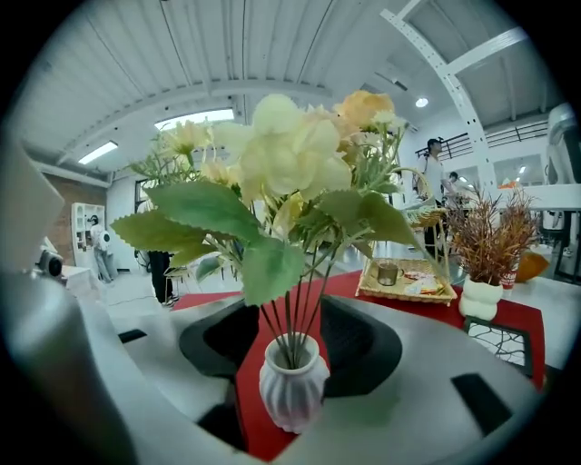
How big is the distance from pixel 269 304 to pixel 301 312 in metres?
0.092

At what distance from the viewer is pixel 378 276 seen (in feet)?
1.119

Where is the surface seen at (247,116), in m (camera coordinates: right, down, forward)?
(-0.748, -1.930, 1.898)

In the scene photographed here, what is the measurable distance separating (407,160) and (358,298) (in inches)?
239.95

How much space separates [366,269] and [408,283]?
124 mm

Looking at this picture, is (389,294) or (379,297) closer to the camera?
(389,294)

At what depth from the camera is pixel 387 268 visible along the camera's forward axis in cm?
33.4

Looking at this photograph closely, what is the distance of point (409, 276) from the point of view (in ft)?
1.016

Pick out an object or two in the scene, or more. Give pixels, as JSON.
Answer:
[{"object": "small white ribbed vase", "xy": [292, 390]}, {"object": "green stems", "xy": [290, 324]}]

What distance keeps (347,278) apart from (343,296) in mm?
124

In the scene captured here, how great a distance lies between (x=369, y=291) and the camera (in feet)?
0.914

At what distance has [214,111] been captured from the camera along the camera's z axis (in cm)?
128.9

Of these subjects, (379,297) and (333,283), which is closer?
(379,297)

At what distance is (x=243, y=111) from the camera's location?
69.14 inches

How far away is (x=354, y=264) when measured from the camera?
211.9 cm

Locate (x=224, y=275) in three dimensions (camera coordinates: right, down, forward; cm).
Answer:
(-129.7, 90.4, 245.3)

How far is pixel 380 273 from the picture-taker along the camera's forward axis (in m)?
0.338

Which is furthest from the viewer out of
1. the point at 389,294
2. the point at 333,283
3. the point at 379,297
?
the point at 333,283
